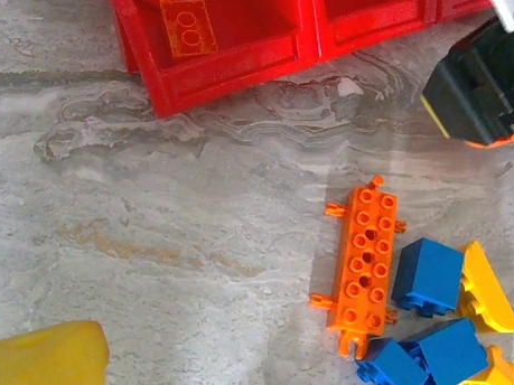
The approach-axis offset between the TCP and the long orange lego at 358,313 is 14 cm.
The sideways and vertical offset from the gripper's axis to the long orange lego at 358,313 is 2 cm right and 12 cm down.
